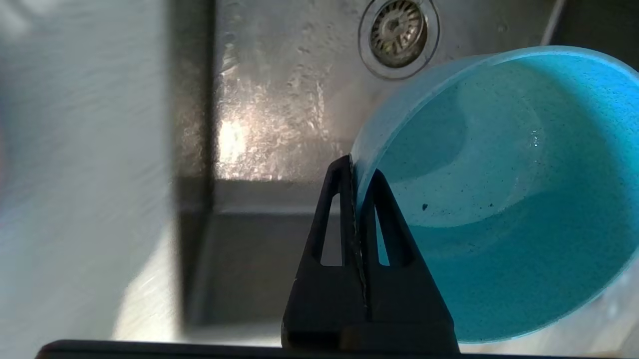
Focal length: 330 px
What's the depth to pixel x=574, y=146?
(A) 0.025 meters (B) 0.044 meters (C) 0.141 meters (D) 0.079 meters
(C)
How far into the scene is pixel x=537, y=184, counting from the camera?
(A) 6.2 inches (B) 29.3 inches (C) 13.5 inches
(A)
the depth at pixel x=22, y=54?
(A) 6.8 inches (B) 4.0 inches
(A)
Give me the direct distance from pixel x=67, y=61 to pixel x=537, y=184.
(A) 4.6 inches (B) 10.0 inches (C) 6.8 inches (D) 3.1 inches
(B)
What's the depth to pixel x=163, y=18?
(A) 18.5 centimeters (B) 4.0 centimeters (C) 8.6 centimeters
(A)
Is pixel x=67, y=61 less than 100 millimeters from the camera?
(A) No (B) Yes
(A)
